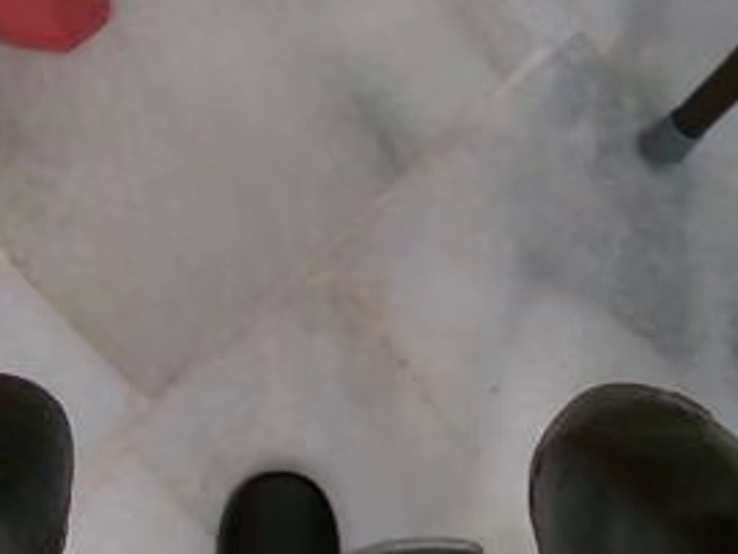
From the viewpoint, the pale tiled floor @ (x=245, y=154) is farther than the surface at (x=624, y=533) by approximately 57 cm.
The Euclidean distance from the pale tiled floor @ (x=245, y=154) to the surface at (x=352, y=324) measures 12 cm.
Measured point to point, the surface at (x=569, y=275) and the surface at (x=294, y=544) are 23 cm apart.
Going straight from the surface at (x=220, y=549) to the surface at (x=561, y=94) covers 33 cm.
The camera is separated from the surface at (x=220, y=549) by 61 cm.
